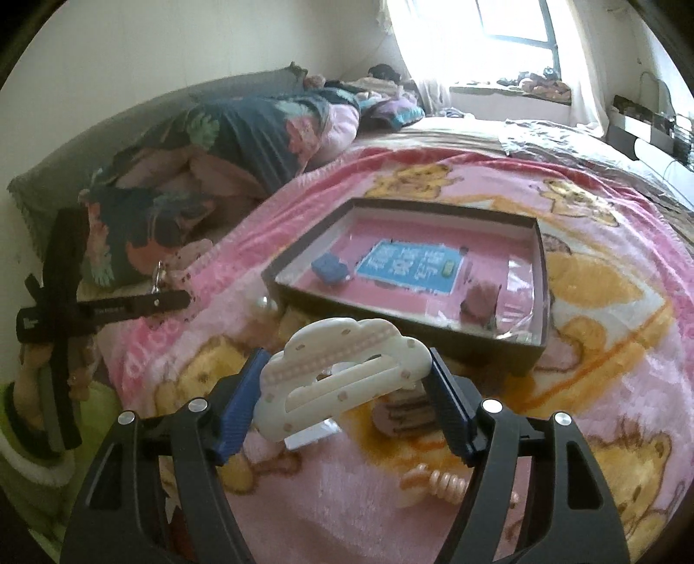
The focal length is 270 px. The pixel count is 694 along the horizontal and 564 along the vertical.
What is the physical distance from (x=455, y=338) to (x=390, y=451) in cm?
10.0

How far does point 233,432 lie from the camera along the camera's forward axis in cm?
7.0

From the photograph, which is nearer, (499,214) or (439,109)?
(499,214)

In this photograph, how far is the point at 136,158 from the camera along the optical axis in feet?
1.577

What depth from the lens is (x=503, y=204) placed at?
403mm

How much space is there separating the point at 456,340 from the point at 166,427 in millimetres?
198

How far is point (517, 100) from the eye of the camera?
169.2 centimetres

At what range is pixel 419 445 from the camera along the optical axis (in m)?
0.160

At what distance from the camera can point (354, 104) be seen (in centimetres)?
103.4

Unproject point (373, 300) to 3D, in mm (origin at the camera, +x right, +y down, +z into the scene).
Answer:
(31, 17, 287)

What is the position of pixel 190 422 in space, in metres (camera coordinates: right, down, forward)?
(-0.046, 0.041, 0.062)

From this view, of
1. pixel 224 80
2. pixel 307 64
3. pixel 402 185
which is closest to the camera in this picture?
pixel 402 185

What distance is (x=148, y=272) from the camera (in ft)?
1.584

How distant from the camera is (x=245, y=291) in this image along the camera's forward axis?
0.358m

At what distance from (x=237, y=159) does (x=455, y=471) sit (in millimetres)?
645

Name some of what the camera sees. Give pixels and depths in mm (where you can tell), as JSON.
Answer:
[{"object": "peach spiral hair tie", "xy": [451, 486]}, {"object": "blue card", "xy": [407, 267], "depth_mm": 314}, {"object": "pink cartoon blanket", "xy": [607, 347]}]

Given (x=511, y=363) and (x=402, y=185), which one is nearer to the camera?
(x=511, y=363)

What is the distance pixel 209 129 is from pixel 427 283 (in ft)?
1.793
